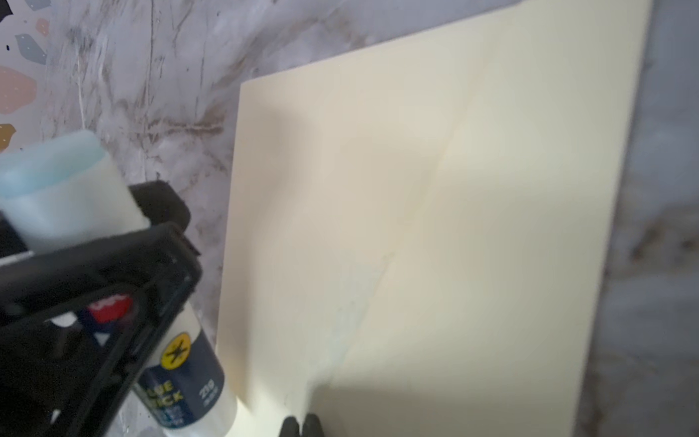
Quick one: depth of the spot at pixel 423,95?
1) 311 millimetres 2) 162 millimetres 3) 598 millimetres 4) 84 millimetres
4) 84 millimetres
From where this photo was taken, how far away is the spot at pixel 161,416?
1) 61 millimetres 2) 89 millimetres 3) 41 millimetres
2) 89 millimetres
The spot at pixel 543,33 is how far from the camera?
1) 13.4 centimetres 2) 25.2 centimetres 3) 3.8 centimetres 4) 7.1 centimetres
4) 7.1 centimetres
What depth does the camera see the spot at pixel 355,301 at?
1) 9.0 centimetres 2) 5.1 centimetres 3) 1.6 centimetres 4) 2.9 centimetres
1) 9.0 centimetres
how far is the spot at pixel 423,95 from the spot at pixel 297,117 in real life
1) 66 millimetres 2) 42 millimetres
2) 42 millimetres
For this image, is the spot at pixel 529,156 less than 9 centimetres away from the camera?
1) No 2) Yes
2) Yes
